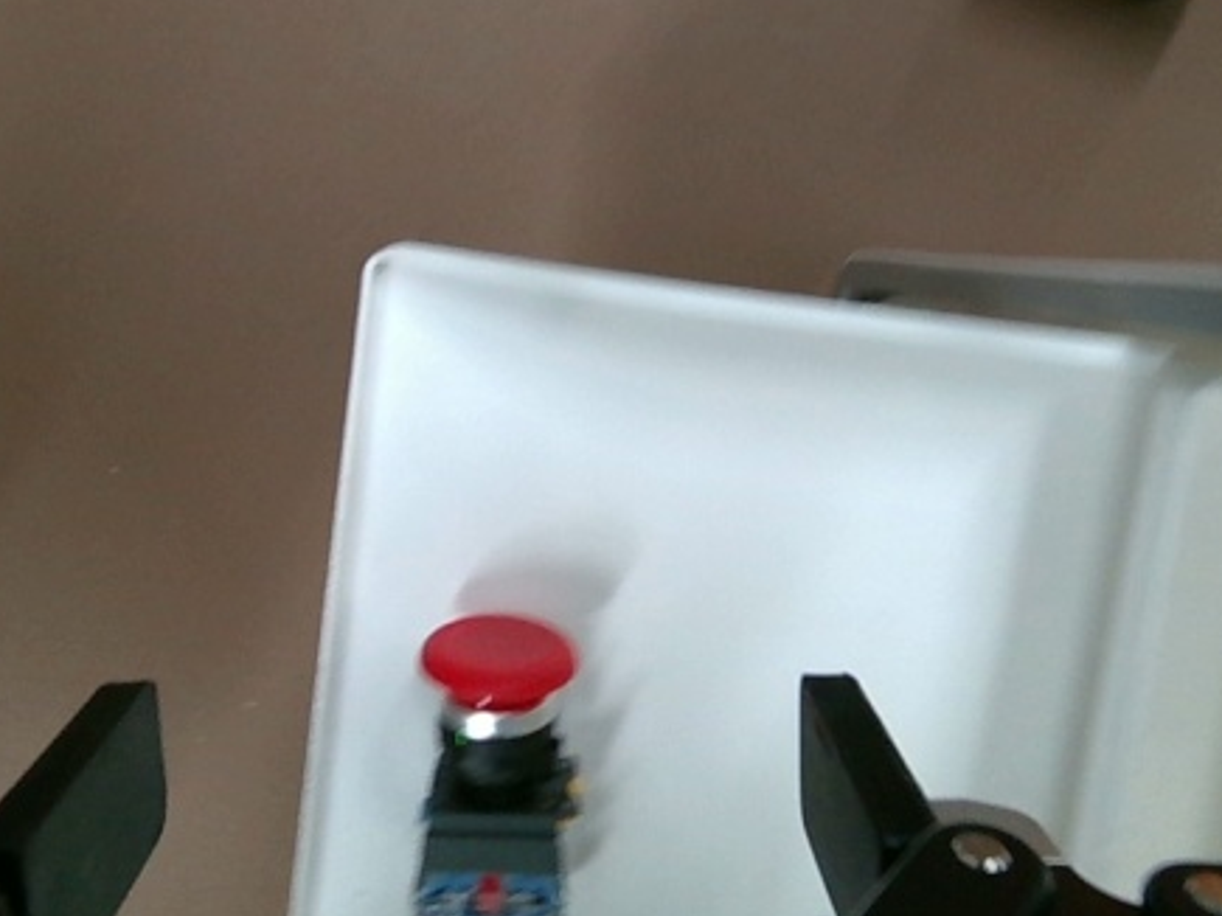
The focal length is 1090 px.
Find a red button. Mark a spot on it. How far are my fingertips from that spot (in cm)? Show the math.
Where the fingertips would meet: at (479, 698), depth ≈ 16.4 cm
Red button: at (498, 664), depth ≈ 25.2 cm
Ahead = object depth − fingertip depth = 25.2 − 16.4 = 8.8 cm
Right of the fingertips ≈ -0.1 cm
Down from the fingertips ≈ 2.4 cm
Distance = √(ahead² + right² + down²) = √(8.8² + (-0.1)² + 2.4²) = 9.1 cm
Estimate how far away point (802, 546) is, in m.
0.28
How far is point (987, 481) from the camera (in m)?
0.28
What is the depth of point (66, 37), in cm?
41.2
